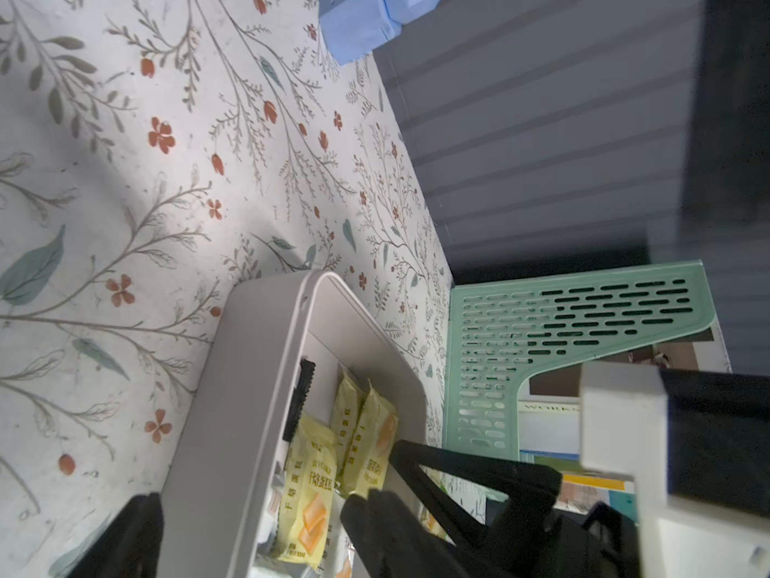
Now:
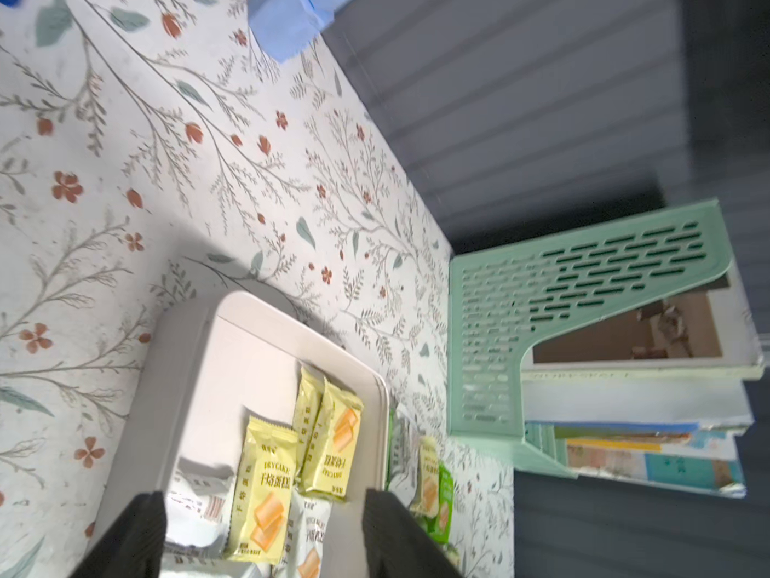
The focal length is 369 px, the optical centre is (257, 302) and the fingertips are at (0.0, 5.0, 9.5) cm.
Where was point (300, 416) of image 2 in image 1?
[338, 417]
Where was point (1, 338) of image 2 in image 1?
[88, 284]
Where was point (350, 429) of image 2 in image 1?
[388, 436]
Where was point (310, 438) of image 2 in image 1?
[351, 440]
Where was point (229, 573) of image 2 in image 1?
[290, 574]
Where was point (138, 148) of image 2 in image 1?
[224, 114]
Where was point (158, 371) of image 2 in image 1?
[231, 347]
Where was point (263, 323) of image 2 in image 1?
[333, 313]
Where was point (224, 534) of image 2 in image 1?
[273, 532]
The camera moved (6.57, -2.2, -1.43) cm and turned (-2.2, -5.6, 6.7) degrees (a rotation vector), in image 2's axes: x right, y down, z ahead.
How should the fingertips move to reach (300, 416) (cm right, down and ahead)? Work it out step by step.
In image 1: (338, 417)
Lens distortion: small
Corrected for the turn = (338, 417) rotated by (2.2, 5.6, -6.7) degrees = (388, 392)
Parallax in x = 388 − 300 = 88 px
Pixels from centre = 388 − 257 = 131 px
Depth = (focal length × move right − pixels from centre × move ahead) ÷ parallax = (369 × 6.57 − 131 × (-1.43)) ÷ 88 = (2424.33 − (-187.33)) ÷ 88 = 2611.66 ÷ 88 = 29.7 cm
Right of the camera ≈ 3.4 cm
Down from the camera ≈ 8.6 cm
Offset = (right, down, depth) − fingertips = (3.4, 8.6, 29.7) − (0.0, 5.0, 9.5) = (3.4, 3.6, 20.2) cm
Between the fingers? no
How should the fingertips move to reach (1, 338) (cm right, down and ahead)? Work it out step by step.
In image 1: (88, 284)
Lens distortion: small
Corrected for the turn = (88, 284) rotated by (2.2, 5.6, -6.7) degrees = (128, 288)
Parallax in x = 128 − 1 = 127 px
Pixels from centre = 128 − 257 = -129 px
Depth = (focal length × move right − pixels from centre × move ahead) ÷ parallax = (369 × 6.57 − (-129) × (-1.43)) ÷ 127 = (2424.33 − 184.47) ÷ 127 = 2239.86 ÷ 127 = 17.6 cm
Right of the camera = (x − centre x) × depth ÷ focal length = (1 − 257) × 17.6 ÷ 369 = -12.2 cm
Down from the camera = (y − centre y) × depth ÷ focal length = (338 − 302) × 17.6 ÷ 369 = 1.7 cm
Offset = (right, down, depth) − fingertips = (-12.2, 1.7, 17.6) − (0.0, 5.0, 9.5) = (-12.2, -3.3, 8.1) cm
Between the fingers? no
